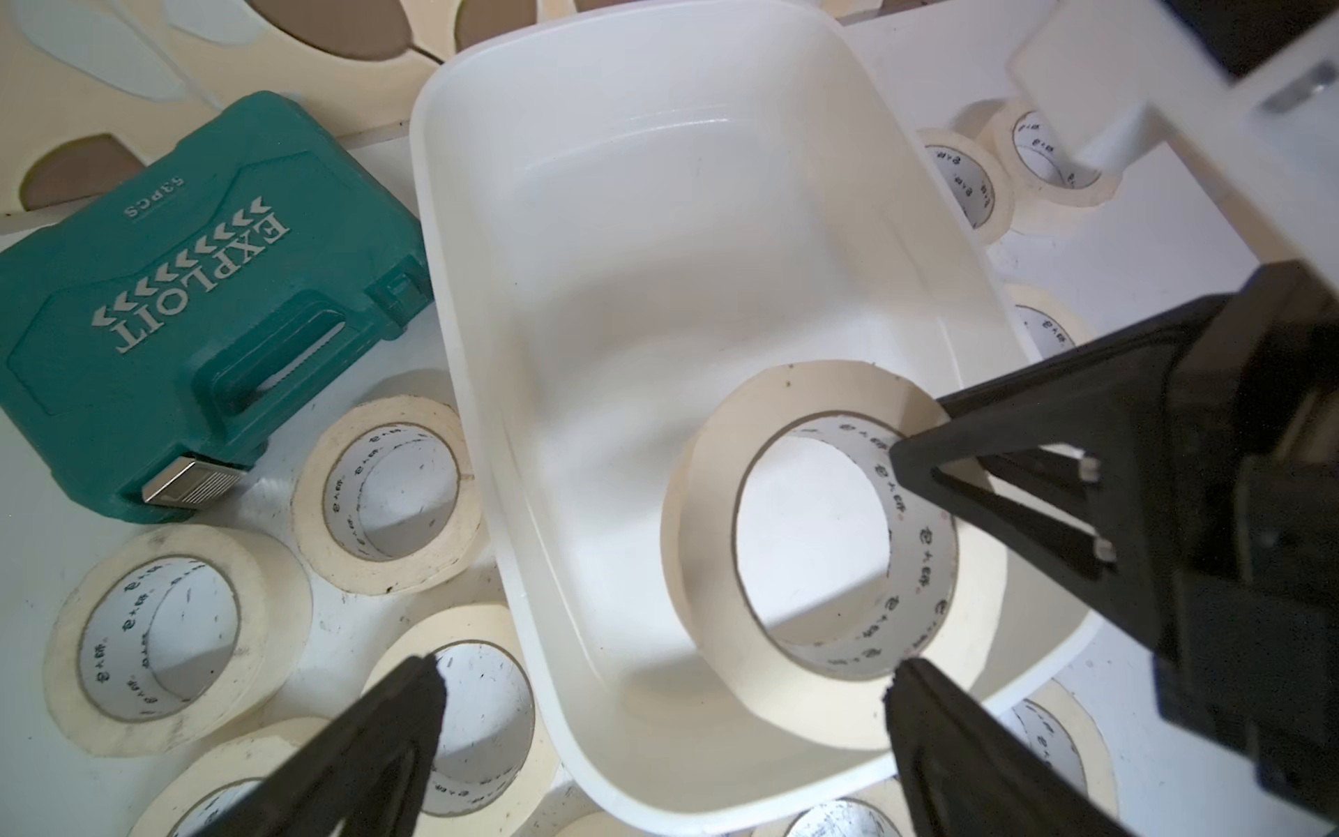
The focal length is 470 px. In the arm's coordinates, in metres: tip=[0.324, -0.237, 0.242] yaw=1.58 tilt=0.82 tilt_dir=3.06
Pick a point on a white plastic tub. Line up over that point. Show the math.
White plastic tub: at (690, 219)
Going straight down, the gripper lands at: (635, 622)
Error right in the picture: about 0.041 m
Error up in the picture: about 0.294 m
Picture right, in the arm's axes = (cos(yaw), sin(yaw)) = (cos(1.58), sin(1.58)) = (-0.009, 1.000)
Picture up, in the arm's axes = (-sin(yaw), cos(yaw)) = (-1.000, -0.009)
Move = error right * picture right + error up * picture up = 0.041 * (-0.009, 1.000) + 0.294 * (-1.000, -0.009) = (-0.294, 0.038) m
New position = tip + move = (0.324, -0.237) + (-0.294, 0.038) = (0.030, -0.199) m
Length of the move = sqrt((-0.294)^2 + 0.038^2) = 0.296 m
Lined up to begin with (within 0.02 m)? 0.296 >= 0.02, so no
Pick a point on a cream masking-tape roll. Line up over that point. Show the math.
Cream masking-tape roll: at (402, 431)
Going straight down, the gripper lands at: (635, 622)
Error right in the picture: about -0.156 m
Error up in the picture: about 0.111 m
Picture right, in the arm's axes = (cos(yaw), sin(yaw)) = (cos(1.58), sin(1.58)) = (-0.009, 1.000)
Picture up, in the arm's axes = (-sin(yaw), cos(yaw)) = (-1.000, -0.009)
Move = error right * picture right + error up * picture up = -0.156 * (-0.009, 1.000) + 0.111 * (-1.000, -0.009) = (-0.110, -0.157) m
New position = tip + move = (0.324, -0.237) + (-0.110, -0.157) = (0.214, -0.394) m
Length of the move = sqrt((-0.110)^2 + (-0.157)^2) = 0.192 m
Lined up to begin with (within 0.02 m)? 0.192 >= 0.02, so no
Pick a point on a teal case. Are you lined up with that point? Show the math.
Teal case: at (248, 257)
Going straight down, the gripper lands at: (635, 622)
Error right in the picture: about -0.257 m
Error up in the picture: about 0.210 m
Picture right, in the arm's axes = (cos(yaw), sin(yaw)) = (cos(1.58), sin(1.58)) = (-0.009, 1.000)
Picture up, in the arm's axes = (-sin(yaw), cos(yaw)) = (-1.000, -0.009)
Move = error right * picture right + error up * picture up = -0.257 * (-0.009, 1.000) + 0.210 * (-1.000, -0.009) = (-0.208, -0.259) m
New position = tip + move = (0.324, -0.237) + (-0.208, -0.259) = (0.116, -0.496) m
Length of the move = sqrt((-0.208)^2 + (-0.259)^2) = 0.332 m
Lined up (within 0.02 m)? 0.332 >= 0.02, so no
